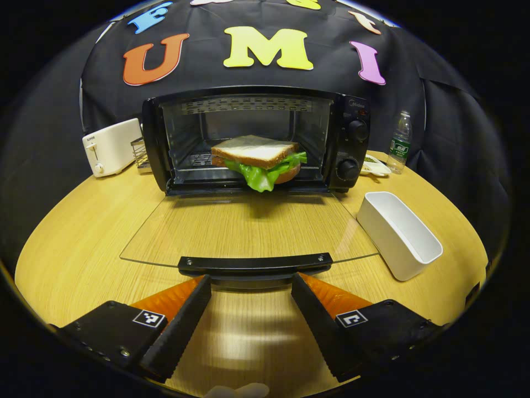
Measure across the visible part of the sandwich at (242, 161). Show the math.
True size ≈ 13.4 cm
Endpoints: (212, 156), (299, 171)
Apparent size = √((299 - 212)² + (171 - 156)²) = 88 px
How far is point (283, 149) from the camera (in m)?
0.240
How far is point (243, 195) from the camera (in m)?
0.291
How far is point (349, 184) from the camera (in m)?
0.263
